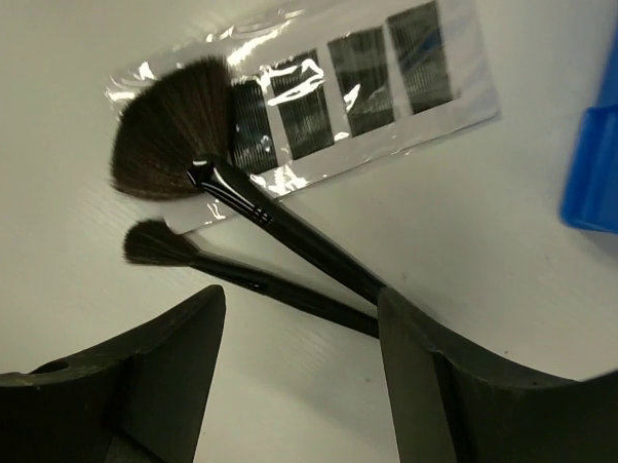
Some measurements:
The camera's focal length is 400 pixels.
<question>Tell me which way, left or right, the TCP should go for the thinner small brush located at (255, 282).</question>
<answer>left</answer>
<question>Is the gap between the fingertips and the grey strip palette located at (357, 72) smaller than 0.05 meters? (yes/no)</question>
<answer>no</answer>
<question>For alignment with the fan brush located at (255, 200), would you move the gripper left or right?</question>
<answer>left</answer>
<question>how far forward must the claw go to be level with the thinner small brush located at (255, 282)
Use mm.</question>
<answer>36</answer>
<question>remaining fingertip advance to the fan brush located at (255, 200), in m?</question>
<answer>0.057</answer>
